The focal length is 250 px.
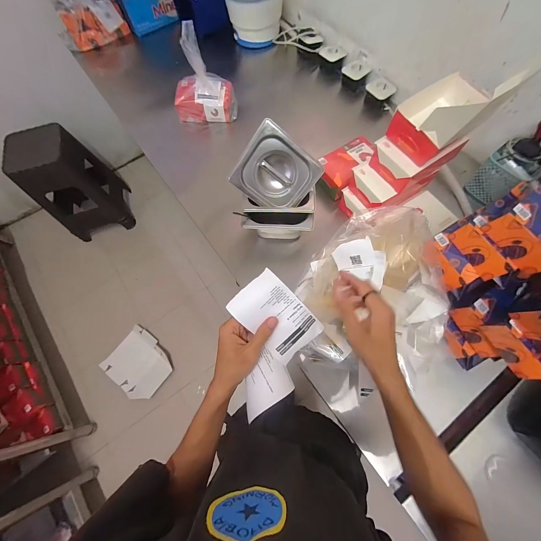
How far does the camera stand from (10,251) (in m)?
1.62

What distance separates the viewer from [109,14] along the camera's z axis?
1023 millimetres

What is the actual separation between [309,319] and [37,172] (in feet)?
5.15

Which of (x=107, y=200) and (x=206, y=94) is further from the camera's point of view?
(x=107, y=200)

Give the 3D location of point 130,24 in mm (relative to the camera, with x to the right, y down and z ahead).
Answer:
(-599, -1049, 1066)

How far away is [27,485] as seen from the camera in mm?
1045

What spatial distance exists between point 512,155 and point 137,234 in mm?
1872

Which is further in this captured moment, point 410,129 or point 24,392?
point 24,392

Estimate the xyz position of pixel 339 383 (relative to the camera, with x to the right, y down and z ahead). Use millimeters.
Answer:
(155, 255, 564)

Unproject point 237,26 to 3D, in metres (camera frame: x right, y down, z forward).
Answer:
(-0.133, -0.971, 0.994)

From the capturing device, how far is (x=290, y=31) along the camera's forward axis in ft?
3.38

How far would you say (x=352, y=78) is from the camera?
883 millimetres

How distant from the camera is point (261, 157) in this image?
23.01 inches

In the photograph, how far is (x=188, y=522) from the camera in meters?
0.24

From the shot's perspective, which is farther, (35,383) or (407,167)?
(35,383)

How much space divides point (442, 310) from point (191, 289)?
1.23 m

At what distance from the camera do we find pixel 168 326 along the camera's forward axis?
136.9 centimetres

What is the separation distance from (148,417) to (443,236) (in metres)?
1.44

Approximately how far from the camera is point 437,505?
0.963 feet

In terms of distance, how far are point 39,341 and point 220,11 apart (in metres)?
1.83

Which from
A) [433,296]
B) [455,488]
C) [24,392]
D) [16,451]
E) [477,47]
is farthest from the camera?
[24,392]

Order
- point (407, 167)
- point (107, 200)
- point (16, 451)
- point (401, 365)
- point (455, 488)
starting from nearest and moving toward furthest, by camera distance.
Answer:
1. point (455, 488)
2. point (401, 365)
3. point (407, 167)
4. point (16, 451)
5. point (107, 200)

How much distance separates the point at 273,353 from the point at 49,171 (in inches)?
60.83
